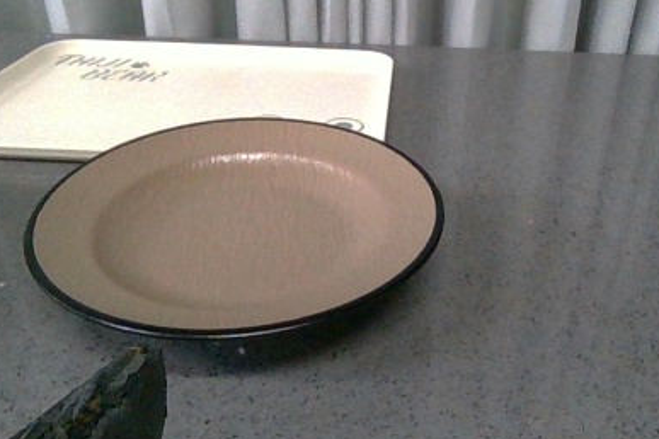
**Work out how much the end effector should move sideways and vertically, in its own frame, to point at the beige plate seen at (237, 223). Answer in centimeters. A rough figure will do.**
Move the gripper 9 cm to the left and 14 cm down.

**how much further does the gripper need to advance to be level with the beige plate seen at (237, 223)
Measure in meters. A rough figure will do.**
About 0.27 m.

